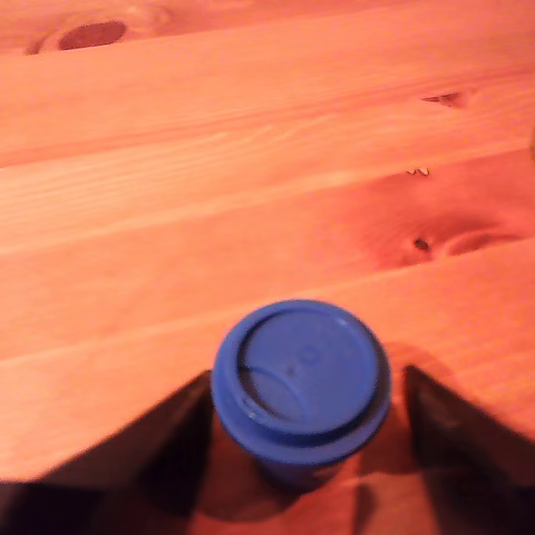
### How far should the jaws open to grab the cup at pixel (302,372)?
approx. 1.4 in

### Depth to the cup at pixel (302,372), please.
approx. 3.9 in

